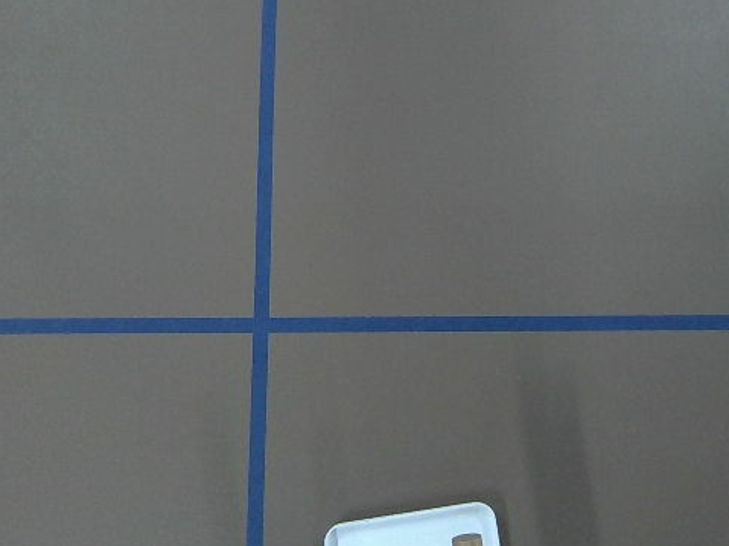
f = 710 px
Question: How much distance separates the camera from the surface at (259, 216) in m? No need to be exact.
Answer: 0.47

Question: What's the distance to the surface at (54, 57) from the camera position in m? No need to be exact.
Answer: 0.49

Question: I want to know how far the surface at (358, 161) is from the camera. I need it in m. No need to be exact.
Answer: 0.48

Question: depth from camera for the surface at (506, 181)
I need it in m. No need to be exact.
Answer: 0.47

